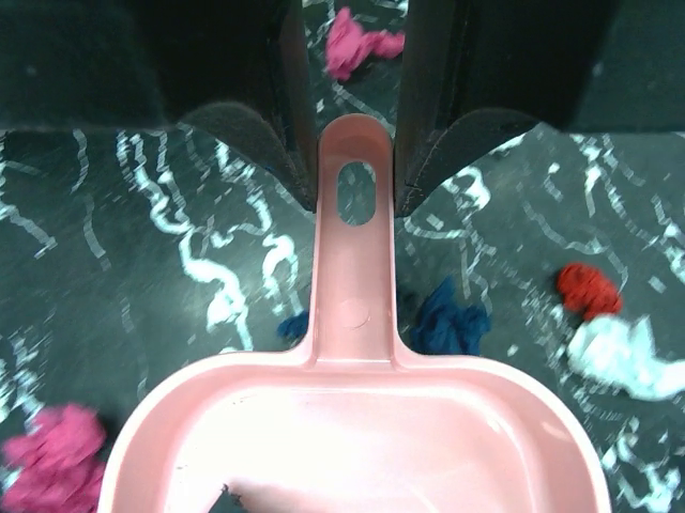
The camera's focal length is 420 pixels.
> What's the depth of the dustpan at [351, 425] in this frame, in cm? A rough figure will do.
14 centimetres
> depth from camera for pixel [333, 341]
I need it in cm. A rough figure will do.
13 centimetres
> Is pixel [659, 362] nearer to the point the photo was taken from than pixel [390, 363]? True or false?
False
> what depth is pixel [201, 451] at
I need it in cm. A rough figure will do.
14 centimetres
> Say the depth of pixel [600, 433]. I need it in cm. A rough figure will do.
23 centimetres
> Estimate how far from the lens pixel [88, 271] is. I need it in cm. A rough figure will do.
25 centimetres
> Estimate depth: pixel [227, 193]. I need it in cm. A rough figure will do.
27 centimetres
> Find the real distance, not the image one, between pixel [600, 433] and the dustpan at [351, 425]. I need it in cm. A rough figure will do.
17 centimetres
